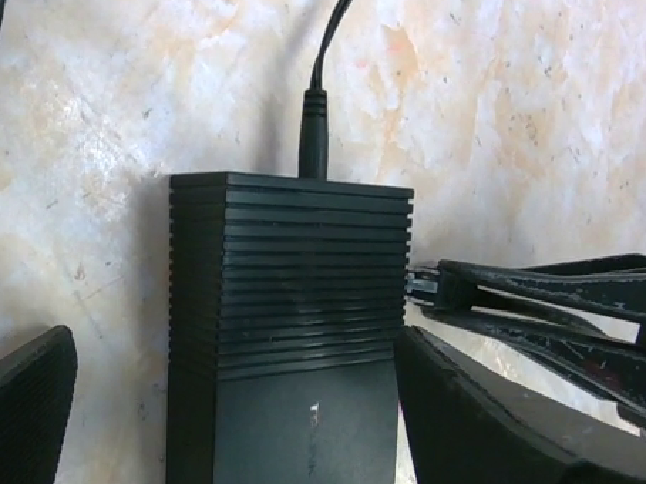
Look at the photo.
**Question:** How deep is the black ribbed switch box at (289, 245) relative to the fingertips, in the gripper's pointing direction, in centimeters?
**Answer:** 2.3 centimeters along the approach axis.

**Question:** Tell me whether the thin black power lead at (315, 113) is left or right of the end effector.
**Answer:** Right, I think.

**Question:** In order to align with the black ribbed switch box at (289, 245), should the arm translate left or right?
**Answer:** Right for the black ribbed switch box at (289, 245).

